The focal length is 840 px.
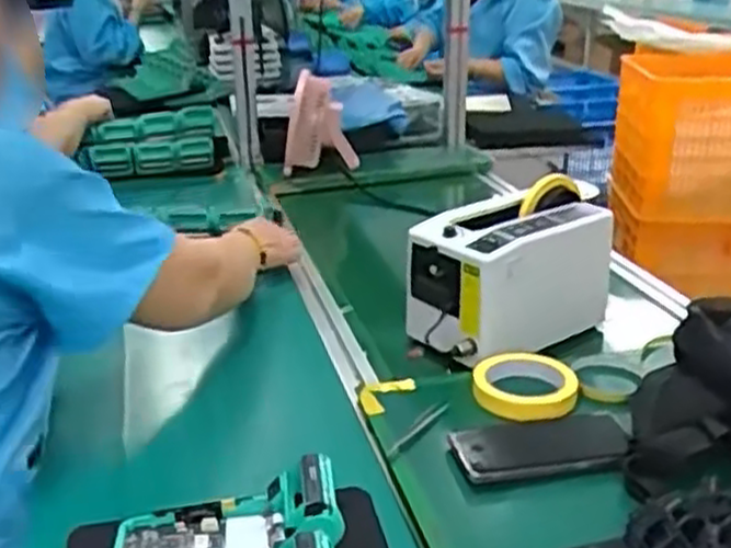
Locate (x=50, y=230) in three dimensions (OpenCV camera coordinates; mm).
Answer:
(-282, -39, 754)

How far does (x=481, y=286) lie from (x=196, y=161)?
40.18 inches

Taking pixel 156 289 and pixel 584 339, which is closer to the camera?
pixel 156 289

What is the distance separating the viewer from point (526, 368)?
889 millimetres

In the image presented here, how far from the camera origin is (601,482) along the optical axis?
728 mm

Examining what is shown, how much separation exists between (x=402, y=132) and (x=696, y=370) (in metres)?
1.364

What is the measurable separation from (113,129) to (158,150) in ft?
0.345

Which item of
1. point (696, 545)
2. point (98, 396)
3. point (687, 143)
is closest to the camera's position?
point (696, 545)

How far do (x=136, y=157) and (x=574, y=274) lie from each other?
1.013 m

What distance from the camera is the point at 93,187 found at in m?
0.787

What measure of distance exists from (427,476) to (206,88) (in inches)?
79.93

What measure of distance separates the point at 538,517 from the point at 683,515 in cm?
13.0

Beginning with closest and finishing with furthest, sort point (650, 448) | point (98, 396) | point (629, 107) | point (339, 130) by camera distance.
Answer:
point (650, 448)
point (98, 396)
point (339, 130)
point (629, 107)

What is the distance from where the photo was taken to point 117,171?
169.2 cm

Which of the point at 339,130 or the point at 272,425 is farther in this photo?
the point at 339,130

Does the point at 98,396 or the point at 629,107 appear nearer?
the point at 98,396

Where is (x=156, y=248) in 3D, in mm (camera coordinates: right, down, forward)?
(-209, -26, 842)

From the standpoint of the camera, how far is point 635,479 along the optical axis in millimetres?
718

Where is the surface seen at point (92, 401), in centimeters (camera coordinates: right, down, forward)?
(-31.7, 14.8, 97.8)

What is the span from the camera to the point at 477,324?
93.9cm

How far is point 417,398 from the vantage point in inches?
34.42

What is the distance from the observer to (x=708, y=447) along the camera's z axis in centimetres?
70.3

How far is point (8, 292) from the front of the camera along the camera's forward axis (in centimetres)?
71.2
